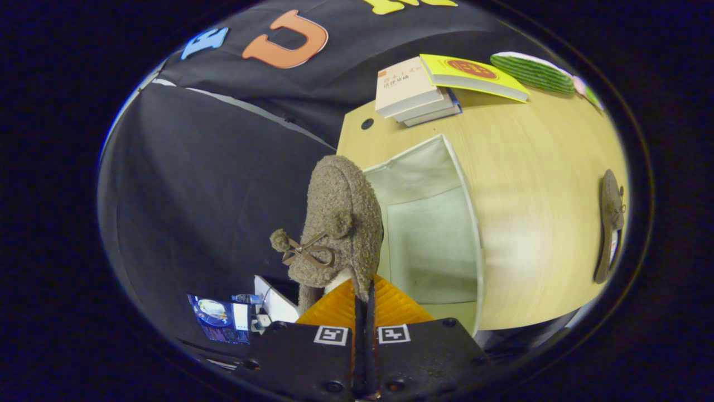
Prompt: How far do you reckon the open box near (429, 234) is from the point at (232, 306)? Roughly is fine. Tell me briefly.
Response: Best guess: 815mm.

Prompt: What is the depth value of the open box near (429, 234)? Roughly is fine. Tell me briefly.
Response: 361mm or so.

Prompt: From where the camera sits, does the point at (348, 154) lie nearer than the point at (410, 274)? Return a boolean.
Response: False

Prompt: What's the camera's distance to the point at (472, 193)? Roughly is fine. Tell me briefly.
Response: 325mm from the camera.

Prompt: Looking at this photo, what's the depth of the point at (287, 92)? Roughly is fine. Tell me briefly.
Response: Somewhere near 623mm.

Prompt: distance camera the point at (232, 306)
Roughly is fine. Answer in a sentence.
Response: It's roughly 507mm from the lens.

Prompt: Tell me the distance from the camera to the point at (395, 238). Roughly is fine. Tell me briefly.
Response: Somewhere near 411mm.

